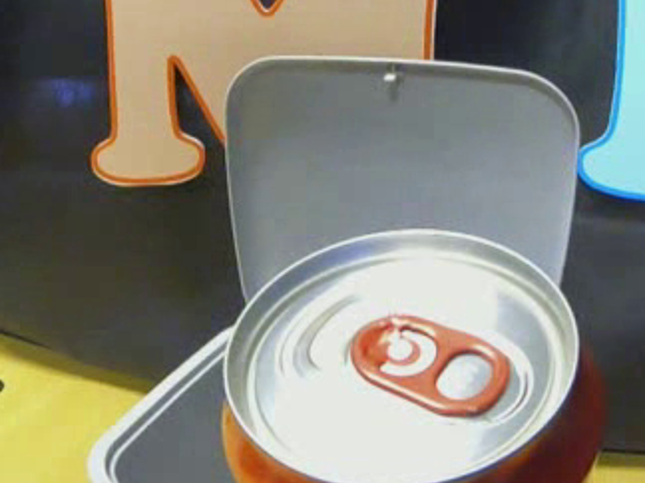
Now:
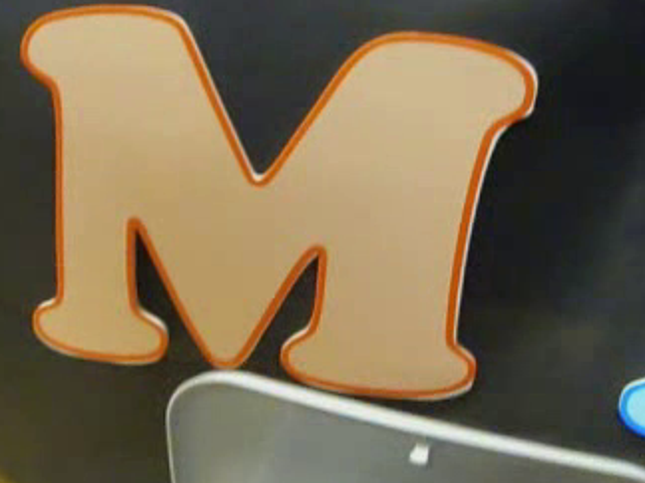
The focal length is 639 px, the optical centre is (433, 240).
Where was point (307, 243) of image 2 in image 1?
hidden
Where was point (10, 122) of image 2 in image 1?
[58, 9]
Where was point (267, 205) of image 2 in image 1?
[275, 31]
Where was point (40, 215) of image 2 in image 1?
[93, 74]
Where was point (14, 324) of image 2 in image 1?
[71, 176]
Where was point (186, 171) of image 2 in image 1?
[211, 15]
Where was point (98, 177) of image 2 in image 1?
[142, 30]
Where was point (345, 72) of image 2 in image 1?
out of view
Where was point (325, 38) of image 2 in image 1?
out of view
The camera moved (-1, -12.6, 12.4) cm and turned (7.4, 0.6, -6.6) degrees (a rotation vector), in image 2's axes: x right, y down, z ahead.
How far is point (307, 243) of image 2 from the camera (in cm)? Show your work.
Same point in image 1: hidden, so can't triangulate
Depth ~ 42.8 cm
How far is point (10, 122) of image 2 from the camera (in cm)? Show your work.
Same point in image 1: (58, 9)
Lens distortion: too large to triangulate
Depth ~ 40.5 cm
